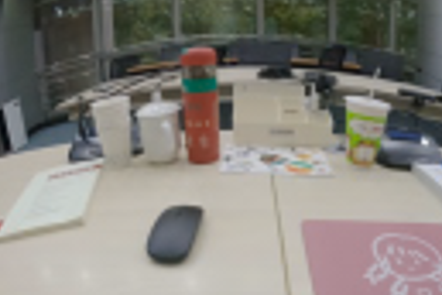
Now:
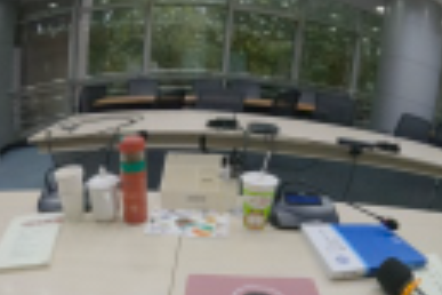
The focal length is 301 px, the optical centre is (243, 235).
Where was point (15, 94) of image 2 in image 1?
[40, 74]
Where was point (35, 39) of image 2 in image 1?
[56, 22]
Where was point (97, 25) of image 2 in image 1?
[119, 4]
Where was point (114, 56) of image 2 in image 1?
[140, 32]
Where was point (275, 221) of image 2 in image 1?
[382, 158]
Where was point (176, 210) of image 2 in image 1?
[256, 148]
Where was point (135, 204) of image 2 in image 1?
[204, 134]
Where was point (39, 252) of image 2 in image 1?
[70, 206]
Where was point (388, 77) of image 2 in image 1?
[430, 36]
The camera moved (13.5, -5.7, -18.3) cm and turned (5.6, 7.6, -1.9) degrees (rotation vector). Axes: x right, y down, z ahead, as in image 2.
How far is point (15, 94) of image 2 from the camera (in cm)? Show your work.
Match in image 1: (40, 74)
Lens distortion: too large to triangulate
Estimated depth ≈ 372.8 cm
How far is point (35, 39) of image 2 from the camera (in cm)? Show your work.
Match in image 1: (56, 22)
Lens distortion: too large to triangulate
Estimated depth ≈ 344.1 cm
